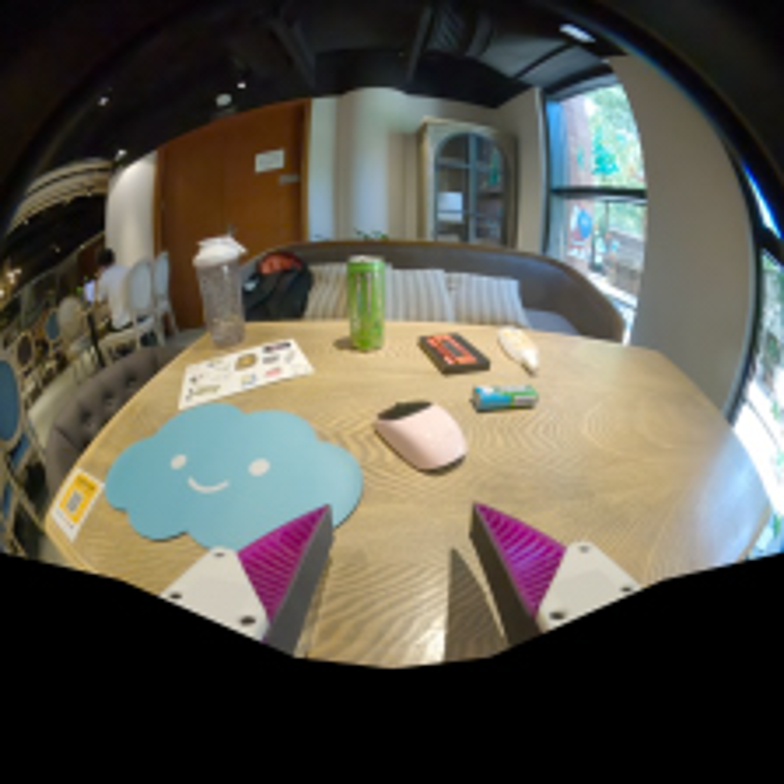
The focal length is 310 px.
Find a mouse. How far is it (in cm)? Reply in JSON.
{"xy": [421, 435], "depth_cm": 28.5}
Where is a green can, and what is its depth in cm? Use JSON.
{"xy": [365, 274], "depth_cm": 44.2}
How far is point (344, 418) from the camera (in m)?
0.35
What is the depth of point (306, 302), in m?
1.28
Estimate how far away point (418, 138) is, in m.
2.06
